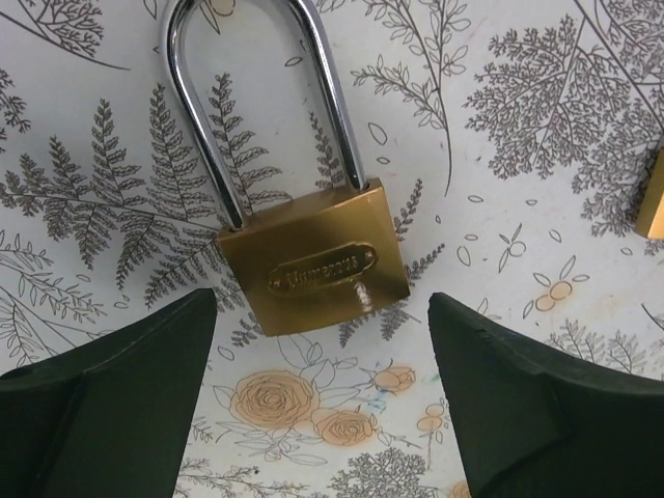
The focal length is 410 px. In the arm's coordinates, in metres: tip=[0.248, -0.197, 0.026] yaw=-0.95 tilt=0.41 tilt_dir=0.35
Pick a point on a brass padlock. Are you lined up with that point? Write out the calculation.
Brass padlock: at (316, 261)
Going straight down, the gripper lands at: (320, 301)
Offset right in the picture ≈ -0.002 m
Offset up in the picture ≈ 0.020 m
Picture right, in the arm's axes = (cos(yaw), sin(yaw)) = (cos(-0.95), sin(-0.95)) = (0.582, -0.813)
Picture up, in the arm's axes = (-sin(yaw), cos(yaw)) = (0.813, 0.582)
Move = offset right × picture right + offset up × picture up = -0.002 × (0.582, -0.813) + 0.020 × (0.813, 0.582) = (0.015, 0.013) m
Target = tip + move = (0.248, -0.197) + (0.015, 0.013) = (0.263, -0.184) m
Distance to move = √(0.015² + 0.013²) = 0.01985 m
Lined up (within 0.02 m)? 0.01985 < 0.02, so yes
